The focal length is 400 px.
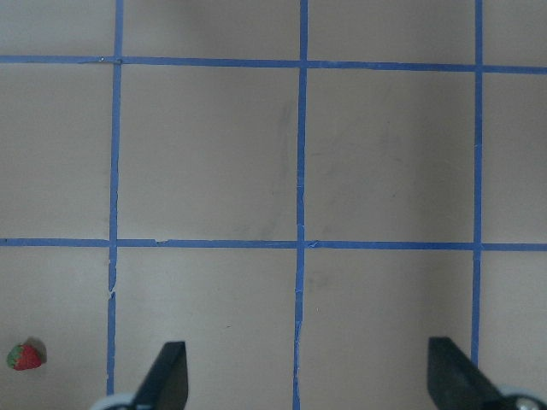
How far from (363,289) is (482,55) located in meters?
0.35

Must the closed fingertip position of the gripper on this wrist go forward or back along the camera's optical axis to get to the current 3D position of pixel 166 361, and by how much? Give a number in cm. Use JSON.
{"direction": "back", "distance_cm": 3.1}

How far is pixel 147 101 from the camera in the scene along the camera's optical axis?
0.52 meters

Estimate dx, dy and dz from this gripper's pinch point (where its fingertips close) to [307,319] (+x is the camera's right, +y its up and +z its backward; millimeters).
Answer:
(31, -92, -363)

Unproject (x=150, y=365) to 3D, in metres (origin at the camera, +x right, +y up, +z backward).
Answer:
(-0.162, -0.208, -0.518)

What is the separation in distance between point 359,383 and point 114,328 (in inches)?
12.96

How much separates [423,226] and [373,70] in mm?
218

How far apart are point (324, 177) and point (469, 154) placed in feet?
0.65

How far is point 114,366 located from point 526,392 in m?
0.55

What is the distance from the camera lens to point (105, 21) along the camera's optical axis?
514 millimetres

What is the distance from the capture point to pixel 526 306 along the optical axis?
532 millimetres

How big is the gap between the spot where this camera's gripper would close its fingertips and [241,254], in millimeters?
364

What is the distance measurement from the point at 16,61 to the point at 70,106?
91 millimetres

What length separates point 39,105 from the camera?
20.14 inches

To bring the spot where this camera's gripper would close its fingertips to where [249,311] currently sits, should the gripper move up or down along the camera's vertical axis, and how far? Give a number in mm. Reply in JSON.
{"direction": "down", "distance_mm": 80}

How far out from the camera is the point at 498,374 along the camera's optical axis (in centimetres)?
53.2

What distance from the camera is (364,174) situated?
0.53 m

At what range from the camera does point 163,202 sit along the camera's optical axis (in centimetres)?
51.7

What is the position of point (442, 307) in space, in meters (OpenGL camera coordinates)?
(0.224, -0.136, -0.529)

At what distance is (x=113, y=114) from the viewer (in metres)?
0.52

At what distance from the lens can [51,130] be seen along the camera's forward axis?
51.2 cm

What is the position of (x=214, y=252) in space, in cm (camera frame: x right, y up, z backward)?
(-7.9, -6.0, -51.9)
